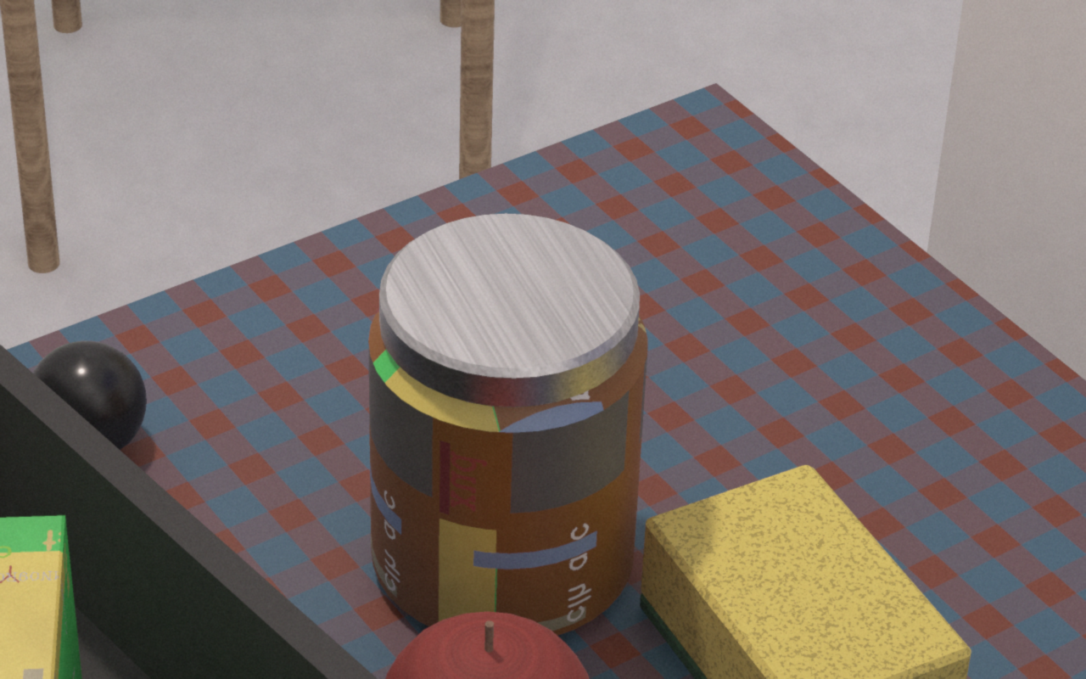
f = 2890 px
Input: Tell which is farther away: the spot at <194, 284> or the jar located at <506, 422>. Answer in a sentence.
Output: Of the spot at <194, 284> and the jar located at <506, 422>, the one with the larger depth is the spot at <194, 284>.
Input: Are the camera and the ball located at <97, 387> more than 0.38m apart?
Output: Yep
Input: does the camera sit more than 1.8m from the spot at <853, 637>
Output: Nope
